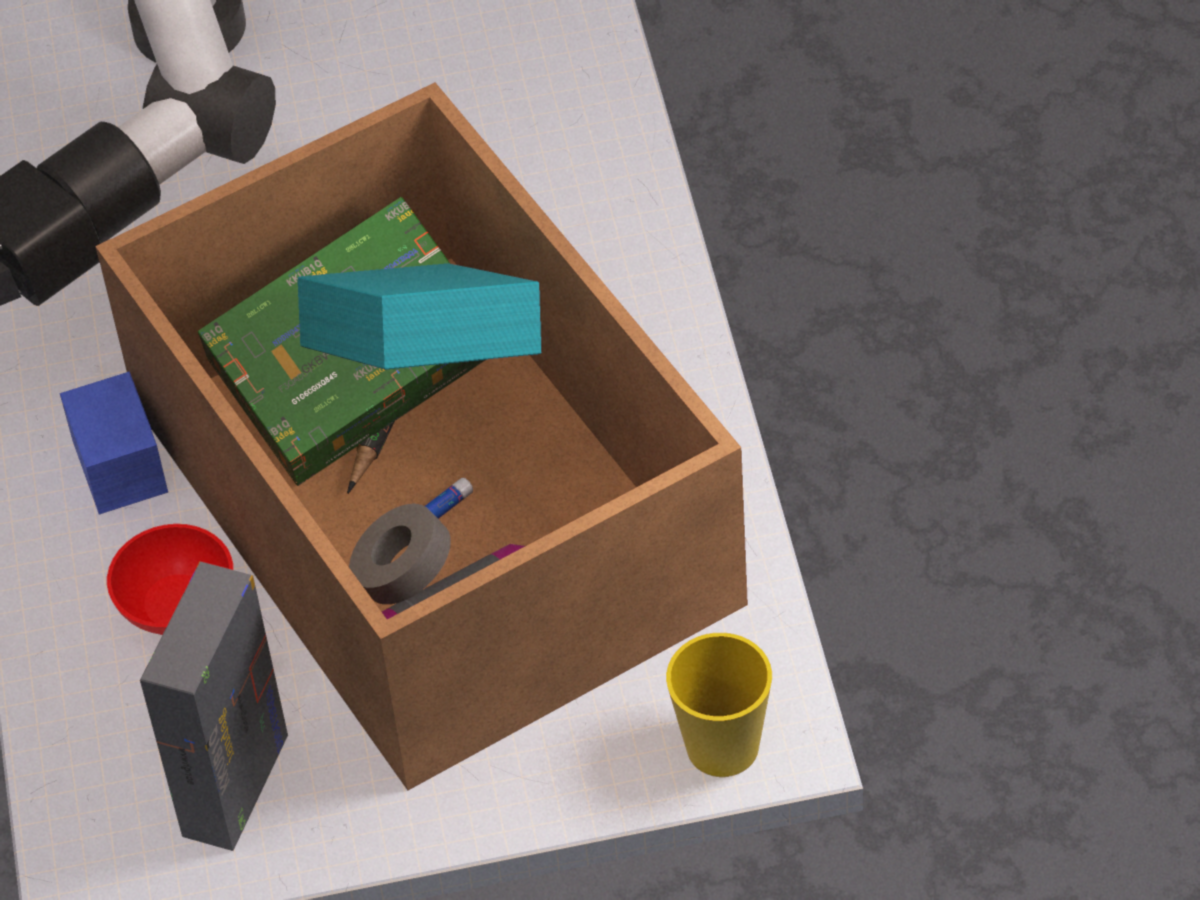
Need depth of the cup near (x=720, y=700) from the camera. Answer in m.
2.38 m.

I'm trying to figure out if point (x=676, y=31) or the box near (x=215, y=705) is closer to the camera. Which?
The box near (x=215, y=705).

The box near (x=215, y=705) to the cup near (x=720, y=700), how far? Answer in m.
0.34 m.

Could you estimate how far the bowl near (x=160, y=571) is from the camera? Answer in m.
2.48 m.

